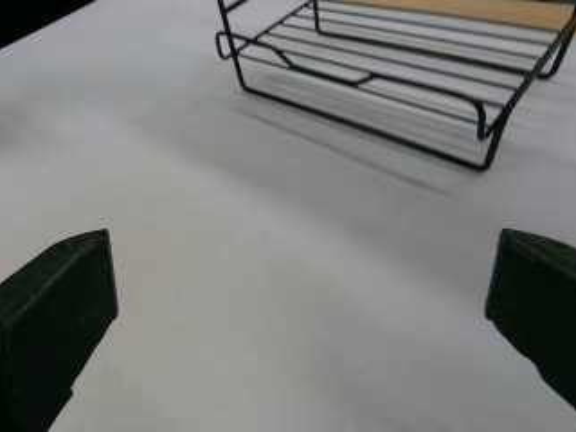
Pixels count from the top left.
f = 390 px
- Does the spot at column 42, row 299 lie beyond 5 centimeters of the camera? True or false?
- true
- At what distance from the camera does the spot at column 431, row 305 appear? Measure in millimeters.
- 183 millimeters
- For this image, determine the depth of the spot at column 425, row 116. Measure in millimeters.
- 273 millimeters
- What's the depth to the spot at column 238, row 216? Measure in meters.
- 0.235 meters
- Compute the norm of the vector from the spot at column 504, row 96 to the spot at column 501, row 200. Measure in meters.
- 0.100 meters
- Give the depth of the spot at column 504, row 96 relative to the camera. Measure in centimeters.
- 27.5 centimeters
